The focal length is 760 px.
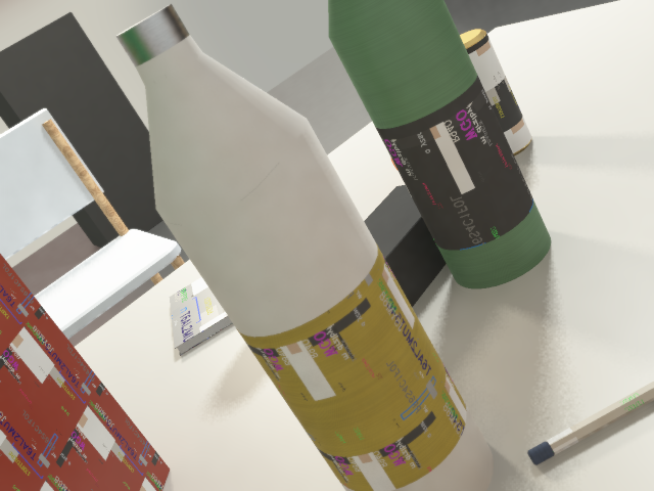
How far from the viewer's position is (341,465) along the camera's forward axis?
0.418 m

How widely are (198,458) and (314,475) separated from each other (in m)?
0.133

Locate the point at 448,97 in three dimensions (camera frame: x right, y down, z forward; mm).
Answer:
(88, -107, 550)

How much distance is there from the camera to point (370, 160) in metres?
1.044

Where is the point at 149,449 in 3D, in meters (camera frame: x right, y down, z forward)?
(-0.143, 0.164, 0.609)

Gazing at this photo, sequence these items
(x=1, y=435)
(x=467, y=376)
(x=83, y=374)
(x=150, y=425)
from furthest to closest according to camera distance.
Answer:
(x=150, y=425) > (x=83, y=374) > (x=467, y=376) > (x=1, y=435)

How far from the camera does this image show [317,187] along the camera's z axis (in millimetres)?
361

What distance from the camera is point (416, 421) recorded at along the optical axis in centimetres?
40.2

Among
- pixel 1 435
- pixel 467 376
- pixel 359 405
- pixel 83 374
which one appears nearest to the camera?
pixel 359 405

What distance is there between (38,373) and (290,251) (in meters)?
0.266

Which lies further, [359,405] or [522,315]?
[522,315]

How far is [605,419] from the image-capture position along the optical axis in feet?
1.402

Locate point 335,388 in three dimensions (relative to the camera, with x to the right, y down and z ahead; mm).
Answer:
(4, 73, 385)

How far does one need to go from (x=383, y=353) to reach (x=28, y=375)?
0.270 meters

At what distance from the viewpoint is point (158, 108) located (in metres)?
0.351

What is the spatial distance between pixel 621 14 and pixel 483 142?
0.595 m

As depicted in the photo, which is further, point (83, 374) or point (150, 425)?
point (150, 425)

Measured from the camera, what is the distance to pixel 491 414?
1.600 feet

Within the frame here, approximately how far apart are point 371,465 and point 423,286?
0.274 metres

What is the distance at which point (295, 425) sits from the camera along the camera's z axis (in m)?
0.588

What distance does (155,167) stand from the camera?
0.363 m

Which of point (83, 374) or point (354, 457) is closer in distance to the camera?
point (354, 457)

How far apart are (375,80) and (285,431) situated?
275mm
